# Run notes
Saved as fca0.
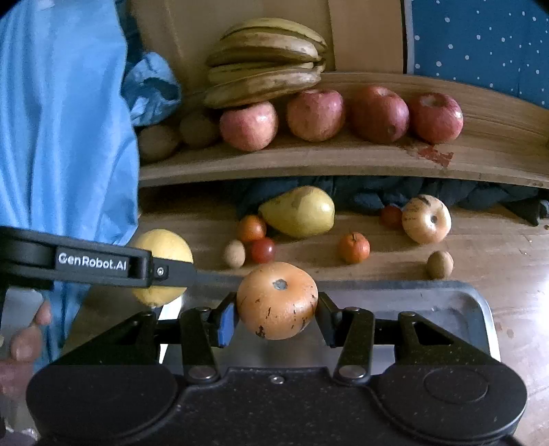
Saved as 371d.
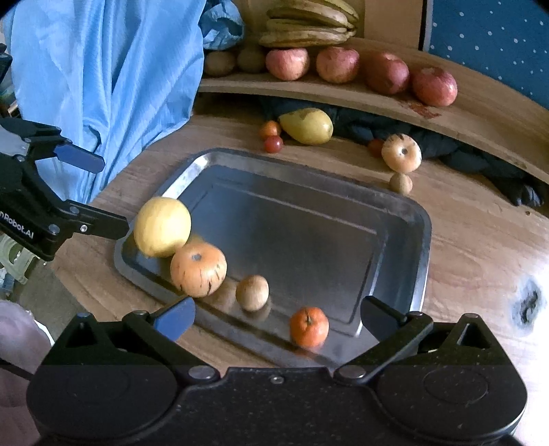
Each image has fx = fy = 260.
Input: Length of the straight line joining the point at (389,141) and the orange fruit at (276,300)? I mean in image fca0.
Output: 217 mm.
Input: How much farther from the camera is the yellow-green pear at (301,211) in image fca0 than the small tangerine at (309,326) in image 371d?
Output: 60 mm.
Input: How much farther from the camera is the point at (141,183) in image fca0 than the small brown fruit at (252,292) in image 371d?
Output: 97 mm.
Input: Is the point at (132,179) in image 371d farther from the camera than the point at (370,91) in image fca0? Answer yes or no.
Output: Yes.
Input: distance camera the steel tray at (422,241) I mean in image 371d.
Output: 222 mm.
